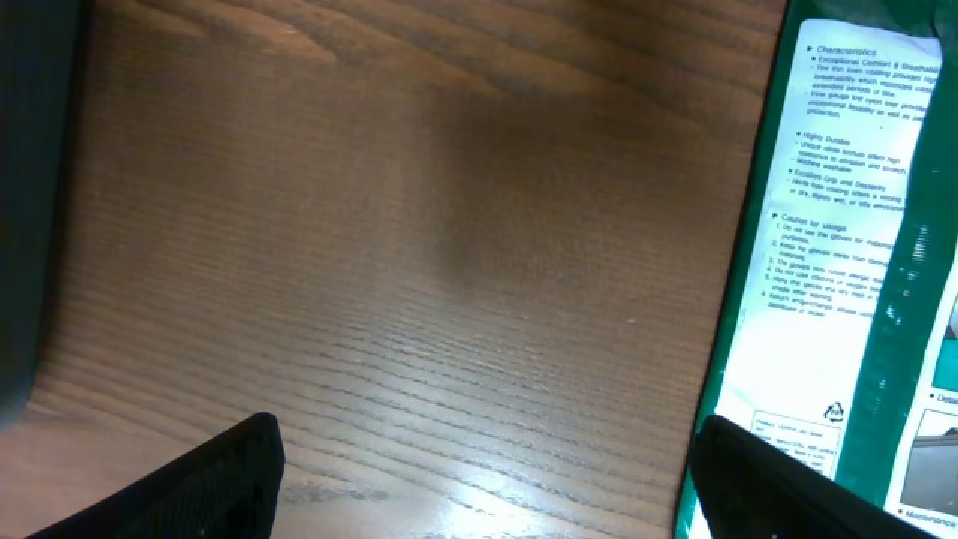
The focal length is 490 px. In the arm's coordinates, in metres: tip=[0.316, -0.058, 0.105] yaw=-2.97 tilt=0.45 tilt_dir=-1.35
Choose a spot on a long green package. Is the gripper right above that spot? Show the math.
Long green package: pixel (833, 376)
Spot straight below the gripper: (486, 347)
Offset right in the picture ~ 0.138 m
Offset up in the picture ~ -0.008 m
Picture right, in the arm's axes = (cos(yaw), sin(yaw)) = (cos(-2.97), sin(-2.97)) = (-0.985, -0.171)
Picture up, in the arm's axes = (-sin(yaw), cos(yaw)) = (0.171, -0.985)
Move = offset right * picture right + offset up * picture up = 0.138 * (-0.985, -0.171) + (-0.008) * (0.171, -0.985) = (-0.137, -0.016) m
Goal = tip + move = (0.316, -0.058) + (-0.137, -0.016) = (0.179, -0.074) m
Length of the move = sqrt((-0.137)**2 + (-0.016)**2) = 0.138 m
Lined up (within 0.02 m)? 0.138 >= 0.02, so no
